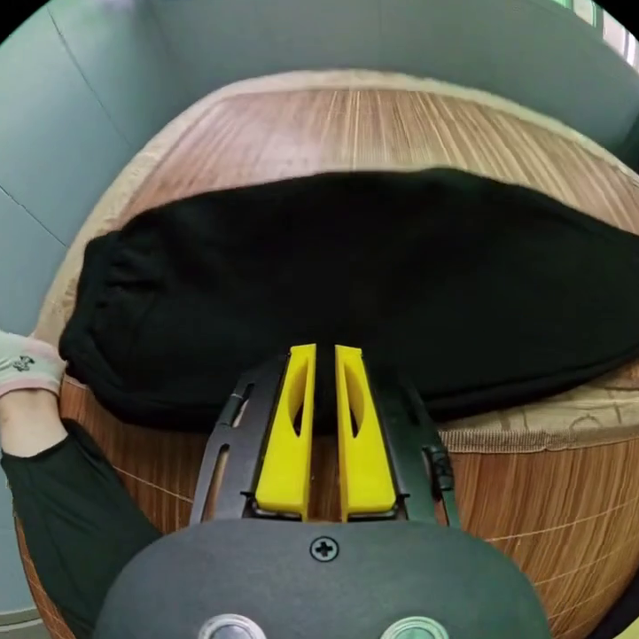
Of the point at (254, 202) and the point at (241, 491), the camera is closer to the point at (241, 491).
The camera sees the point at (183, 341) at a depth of 21 cm.
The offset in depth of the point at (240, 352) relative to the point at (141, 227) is -6 cm.
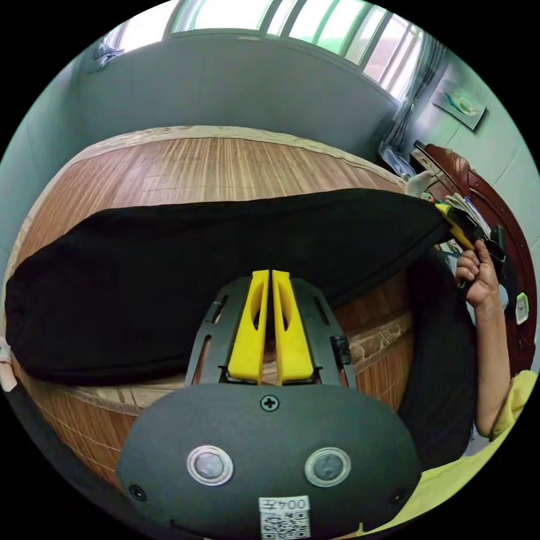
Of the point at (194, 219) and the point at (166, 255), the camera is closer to the point at (166, 255).
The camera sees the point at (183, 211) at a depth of 28 cm.
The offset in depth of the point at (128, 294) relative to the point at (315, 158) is -42 cm.
